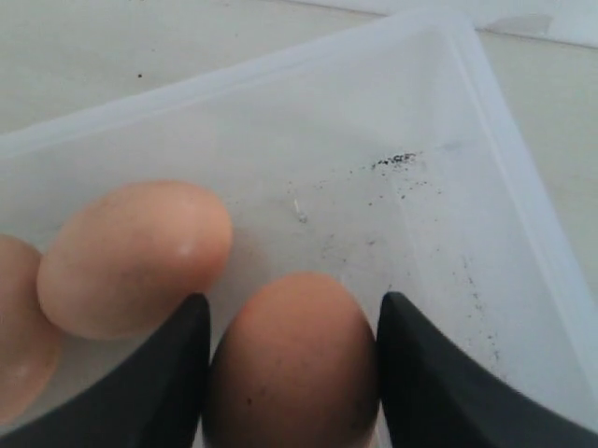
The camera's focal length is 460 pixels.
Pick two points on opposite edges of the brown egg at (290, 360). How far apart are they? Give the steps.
Actual span ≈ 3.6 cm
Edges: (213, 360), (376, 360)
Apparent span = 376 - 213 = 163 px
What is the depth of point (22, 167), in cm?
18.1
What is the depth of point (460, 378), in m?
0.081
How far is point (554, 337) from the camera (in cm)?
12.3
